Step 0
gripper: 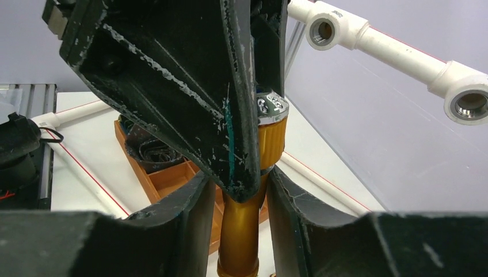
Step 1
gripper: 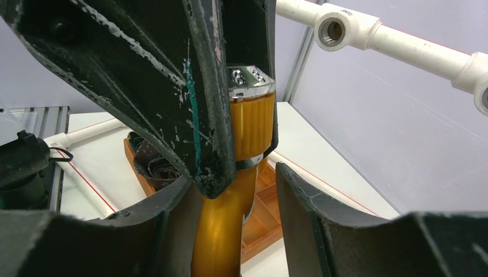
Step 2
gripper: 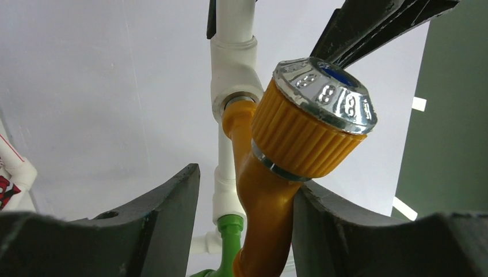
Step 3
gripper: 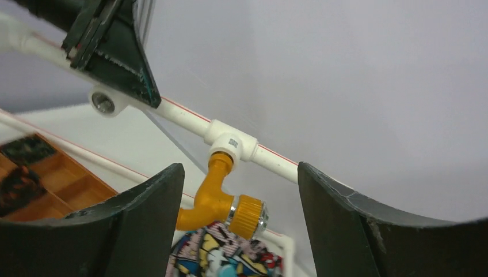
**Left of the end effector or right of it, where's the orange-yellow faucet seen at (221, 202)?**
Left.

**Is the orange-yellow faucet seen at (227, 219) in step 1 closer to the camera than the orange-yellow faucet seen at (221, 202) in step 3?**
Yes.

